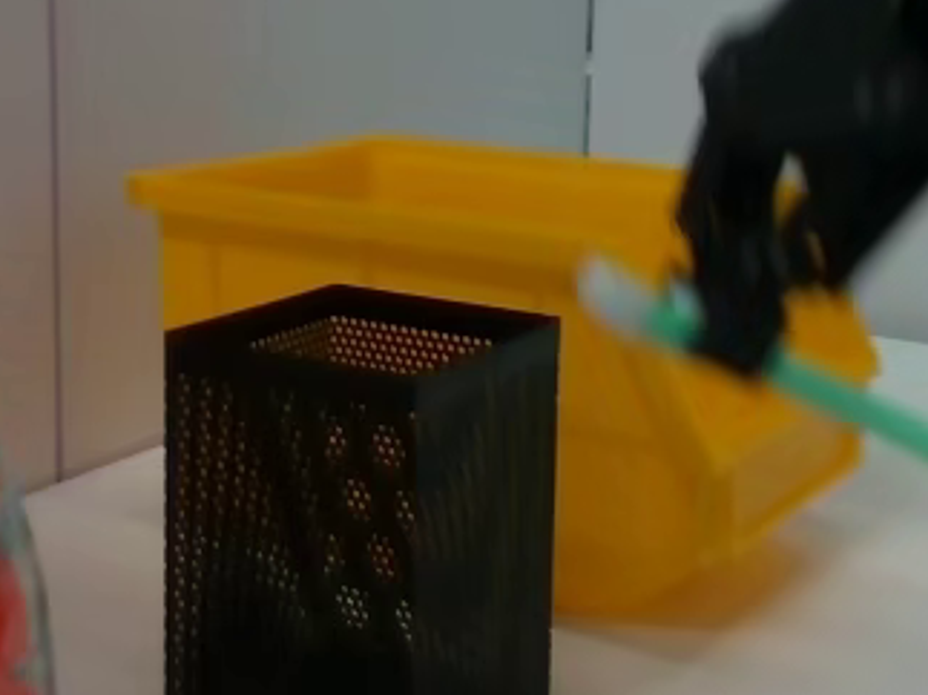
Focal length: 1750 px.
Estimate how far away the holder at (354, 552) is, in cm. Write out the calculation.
True span ≈ 9.6 cm
Edge pixels: (165, 561), (553, 561)
Apparent span = 553 - 165 = 388 px
Distance = focal length · true span / apparent span = 1750 · 9.6 / 388 = 43.3 cm
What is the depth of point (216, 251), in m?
0.562
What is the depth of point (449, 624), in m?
0.408
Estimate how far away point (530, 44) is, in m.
0.900
